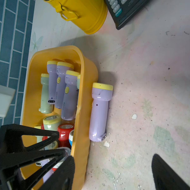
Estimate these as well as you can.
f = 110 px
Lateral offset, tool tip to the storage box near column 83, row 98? left by 5.5 cm
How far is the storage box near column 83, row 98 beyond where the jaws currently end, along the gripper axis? 12.7 cm
